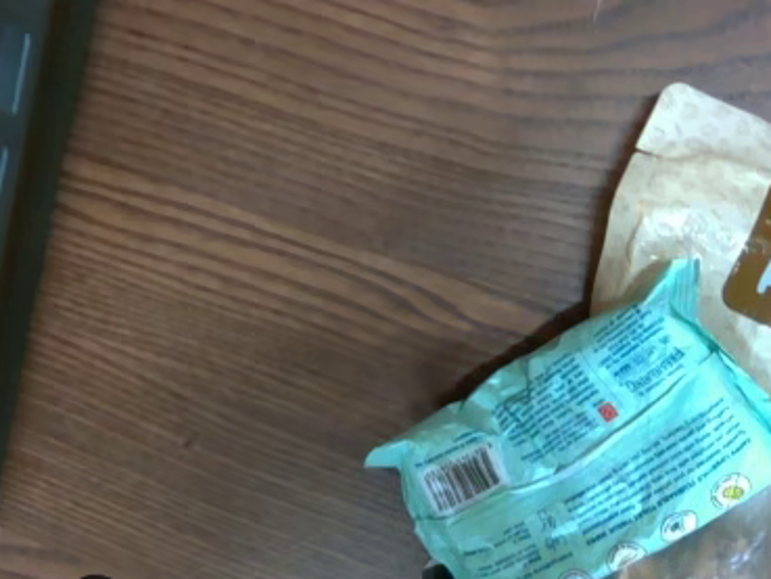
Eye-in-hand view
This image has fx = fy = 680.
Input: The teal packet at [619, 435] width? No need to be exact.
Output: About 7 cm
